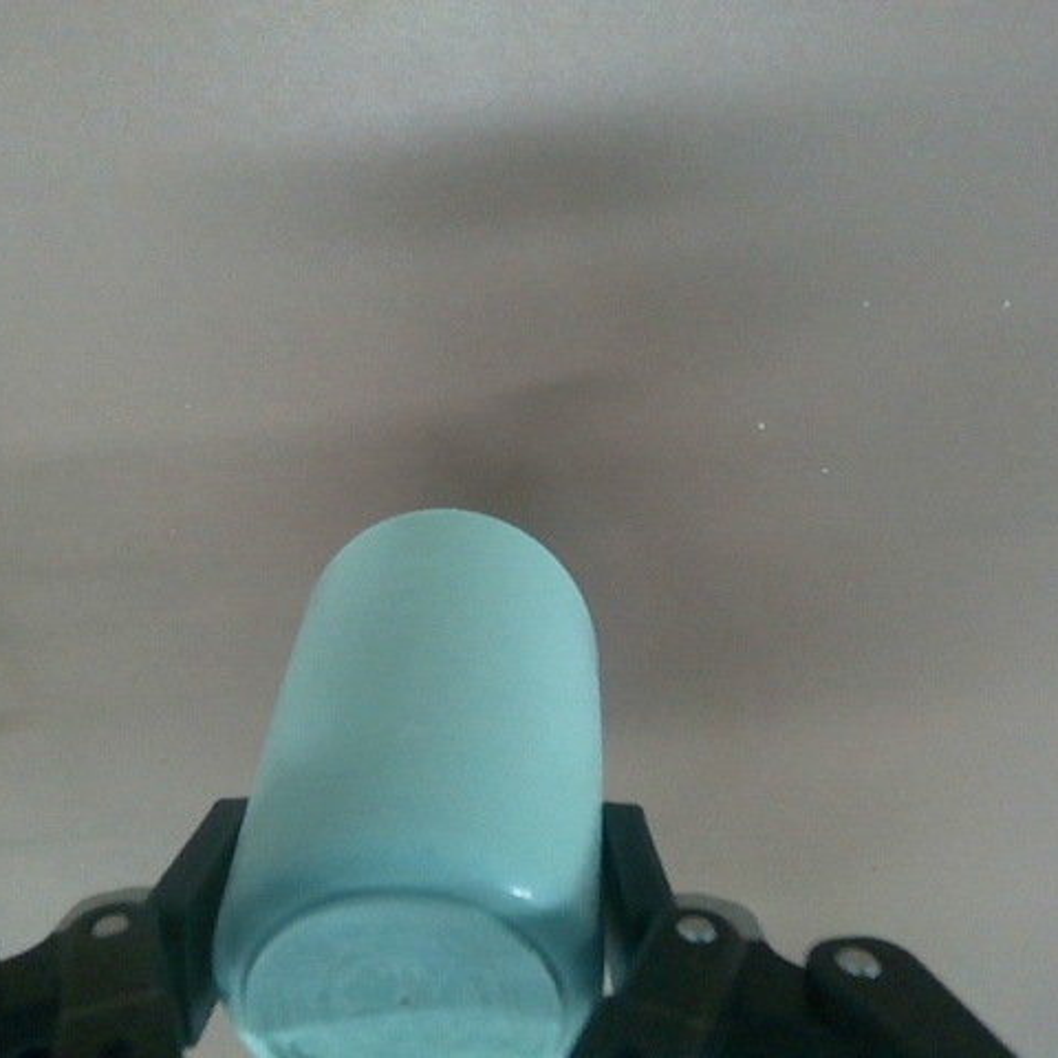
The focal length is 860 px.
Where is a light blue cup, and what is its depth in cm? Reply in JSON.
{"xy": [408, 913], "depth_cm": 12.2}
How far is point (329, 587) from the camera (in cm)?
19.7
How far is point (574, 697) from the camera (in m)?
0.17
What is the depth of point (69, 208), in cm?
29.1
